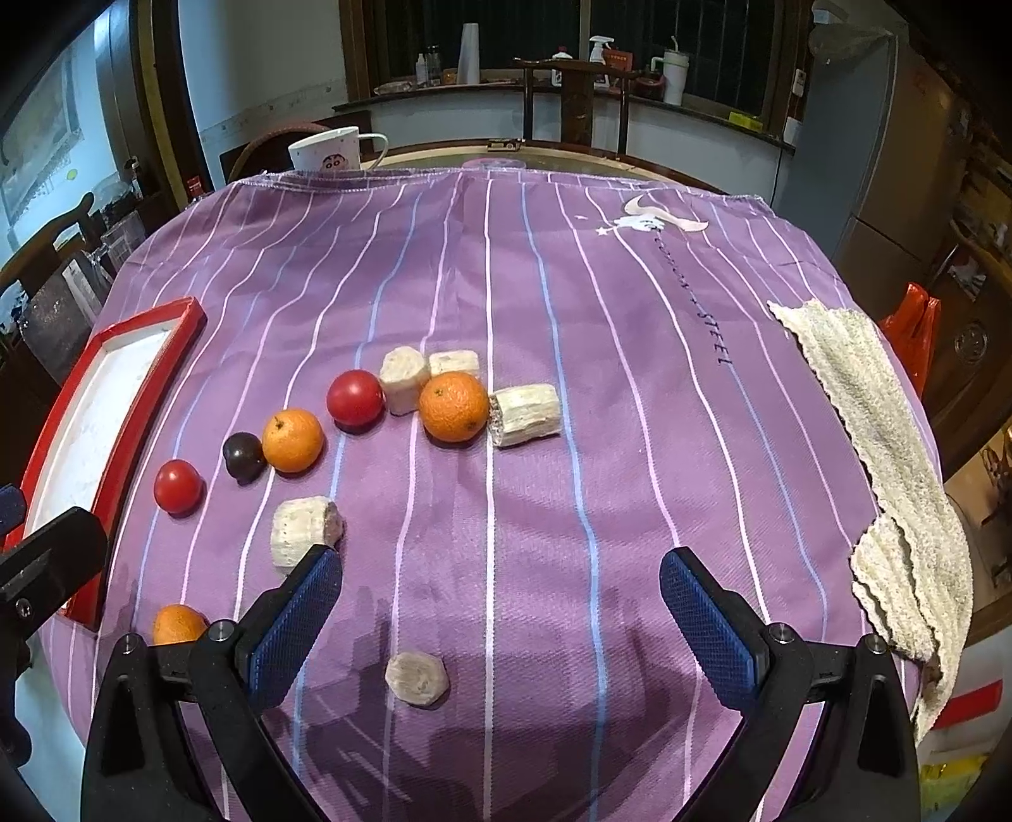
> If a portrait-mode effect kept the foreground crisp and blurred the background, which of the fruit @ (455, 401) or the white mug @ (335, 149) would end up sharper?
the fruit
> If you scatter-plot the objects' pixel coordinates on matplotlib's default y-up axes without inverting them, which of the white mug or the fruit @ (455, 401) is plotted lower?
the white mug
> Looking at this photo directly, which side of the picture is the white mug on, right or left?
left
